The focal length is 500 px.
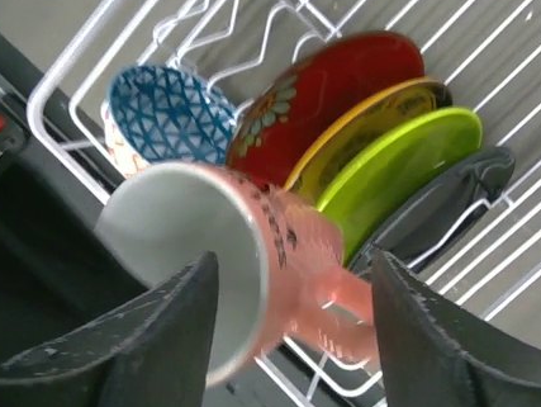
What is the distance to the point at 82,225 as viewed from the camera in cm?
16.0

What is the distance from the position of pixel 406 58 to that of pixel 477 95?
103 mm

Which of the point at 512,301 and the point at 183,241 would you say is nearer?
the point at 183,241

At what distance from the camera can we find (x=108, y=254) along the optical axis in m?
0.165

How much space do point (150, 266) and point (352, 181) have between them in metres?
0.139

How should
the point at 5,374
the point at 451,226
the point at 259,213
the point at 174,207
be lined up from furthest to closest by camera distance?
the point at 451,226, the point at 174,207, the point at 259,213, the point at 5,374

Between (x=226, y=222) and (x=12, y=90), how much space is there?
1.267 feet

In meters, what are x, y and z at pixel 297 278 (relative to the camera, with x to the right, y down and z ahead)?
(0.008, 0.022, 0.149)

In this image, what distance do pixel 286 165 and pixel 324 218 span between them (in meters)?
0.121

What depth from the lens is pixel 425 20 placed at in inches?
14.74

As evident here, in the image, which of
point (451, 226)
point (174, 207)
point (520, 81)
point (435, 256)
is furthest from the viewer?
point (520, 81)

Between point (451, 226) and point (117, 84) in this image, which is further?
point (117, 84)

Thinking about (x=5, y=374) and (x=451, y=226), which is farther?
(x=451, y=226)

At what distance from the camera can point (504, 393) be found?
5.0cm

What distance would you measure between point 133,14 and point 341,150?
257mm

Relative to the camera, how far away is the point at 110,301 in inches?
6.16

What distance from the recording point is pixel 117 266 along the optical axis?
0.543 ft

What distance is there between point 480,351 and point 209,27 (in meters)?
0.391

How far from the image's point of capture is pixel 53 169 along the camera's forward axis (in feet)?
1.535

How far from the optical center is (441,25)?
37.2cm

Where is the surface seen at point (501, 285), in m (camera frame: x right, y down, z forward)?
(0.187, 0.067, 0.391)

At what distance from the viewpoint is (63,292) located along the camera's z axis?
0.146 metres

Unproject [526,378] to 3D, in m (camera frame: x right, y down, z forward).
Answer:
(0.032, 0.022, 0.060)
